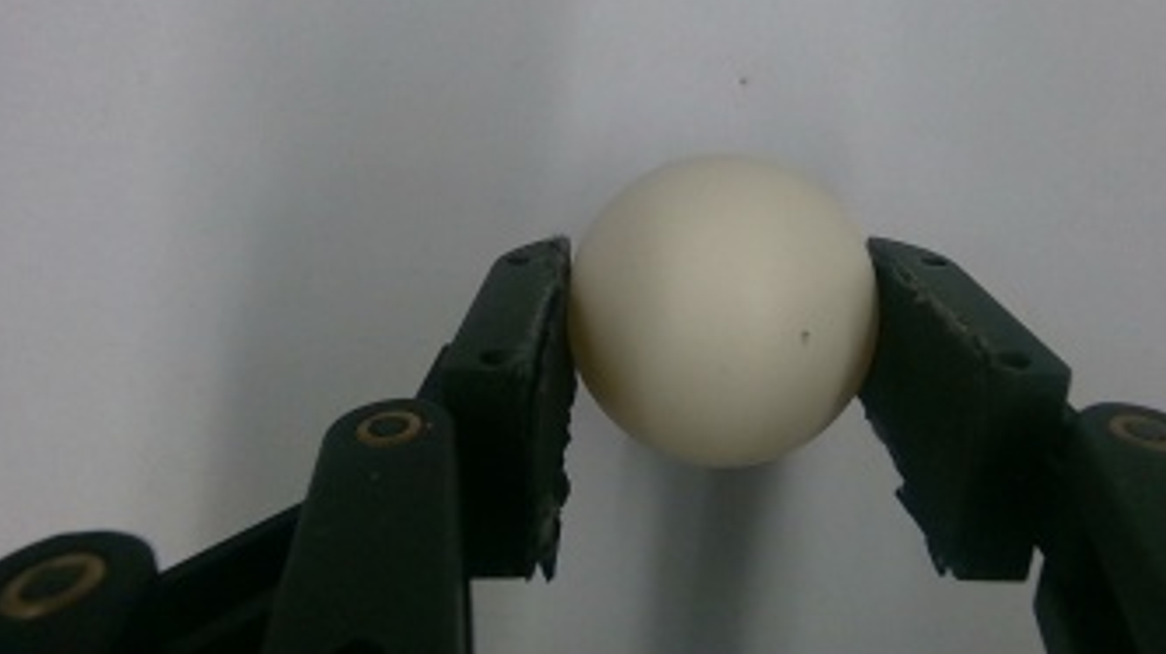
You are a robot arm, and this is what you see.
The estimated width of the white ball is 3.3cm.
